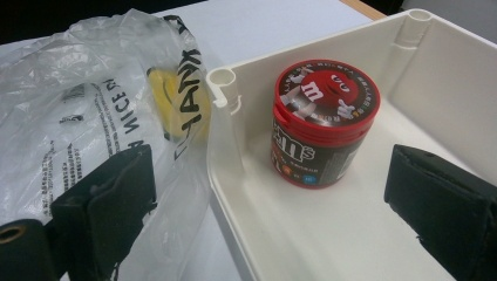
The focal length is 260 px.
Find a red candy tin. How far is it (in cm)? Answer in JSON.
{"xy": [326, 95], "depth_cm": 15.1}
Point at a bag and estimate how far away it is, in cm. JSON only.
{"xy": [104, 93], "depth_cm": 25.5}
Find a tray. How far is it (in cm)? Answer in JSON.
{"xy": [324, 234], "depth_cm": 17.6}
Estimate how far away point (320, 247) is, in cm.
17.1
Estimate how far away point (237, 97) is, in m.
0.172
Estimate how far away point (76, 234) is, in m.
0.053
